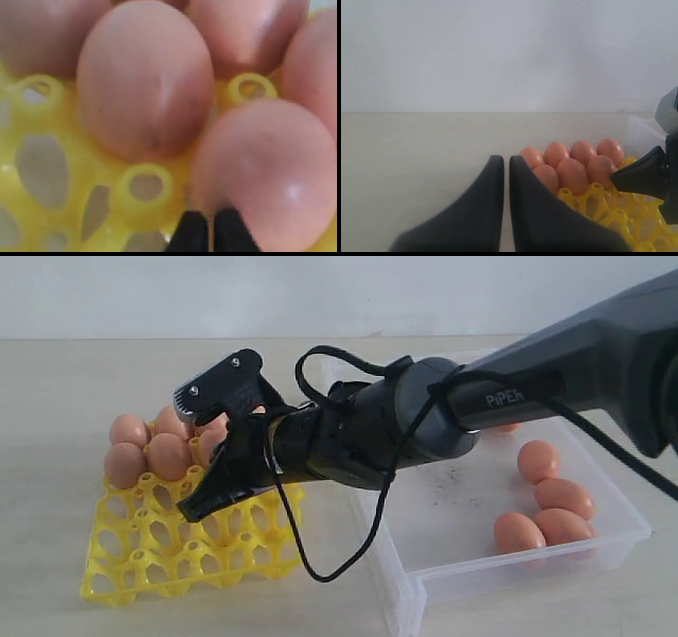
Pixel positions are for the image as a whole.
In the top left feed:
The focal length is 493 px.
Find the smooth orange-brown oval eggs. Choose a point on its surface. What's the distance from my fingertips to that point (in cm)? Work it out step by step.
Where the fingertips would meet: pixel (215, 245), depth ≈ 12.0 cm
Smooth orange-brown oval eggs: pixel (265, 176), depth ≈ 12.7 cm
Forward = object depth − fingertip depth = 12.7 − 12.0 = 0.7 cm
Right of the fingertips ≈ 1.3 cm
Down from the fingertips ≈ -1.6 cm
Total distance = √(forward² + right² + down²) = √(0.7² + 1.3² + (-1.6)²) = 2.2 cm
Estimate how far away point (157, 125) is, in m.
0.14
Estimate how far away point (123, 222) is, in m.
0.14
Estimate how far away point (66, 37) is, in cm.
15.9
